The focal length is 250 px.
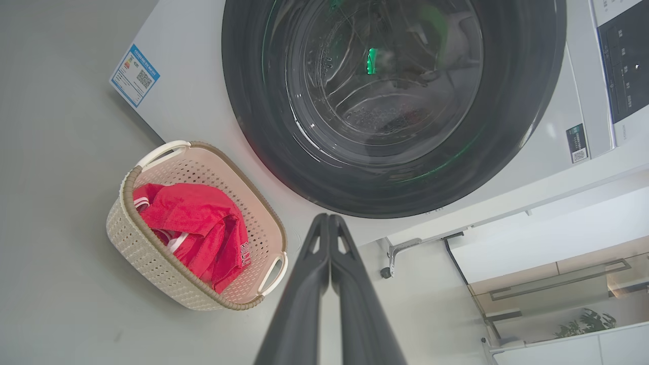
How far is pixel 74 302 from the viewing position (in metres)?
0.32

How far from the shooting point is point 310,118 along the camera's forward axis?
440 millimetres

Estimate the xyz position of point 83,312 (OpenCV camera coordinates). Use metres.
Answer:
(-0.350, 0.170, 0.332)

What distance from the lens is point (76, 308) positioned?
326 millimetres

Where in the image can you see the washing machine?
[193, 116]

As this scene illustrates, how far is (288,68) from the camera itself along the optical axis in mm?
405

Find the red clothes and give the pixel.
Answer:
(197, 227)

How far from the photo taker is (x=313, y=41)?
391 millimetres

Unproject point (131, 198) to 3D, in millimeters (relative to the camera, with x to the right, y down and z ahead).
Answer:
(-245, 6, 301)

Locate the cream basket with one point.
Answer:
[151, 263]

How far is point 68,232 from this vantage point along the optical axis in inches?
13.09

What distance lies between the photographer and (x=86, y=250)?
350 millimetres

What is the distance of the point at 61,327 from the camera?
30.5cm
